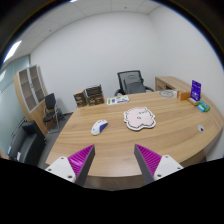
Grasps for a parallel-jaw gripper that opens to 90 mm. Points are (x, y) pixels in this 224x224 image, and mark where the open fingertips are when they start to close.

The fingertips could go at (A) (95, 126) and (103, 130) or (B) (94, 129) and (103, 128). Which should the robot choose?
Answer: A

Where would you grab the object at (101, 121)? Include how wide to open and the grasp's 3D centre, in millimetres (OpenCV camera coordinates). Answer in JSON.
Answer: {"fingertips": [[89, 131], [103, 131]], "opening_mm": 87, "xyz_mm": [-91, 114, 493]}

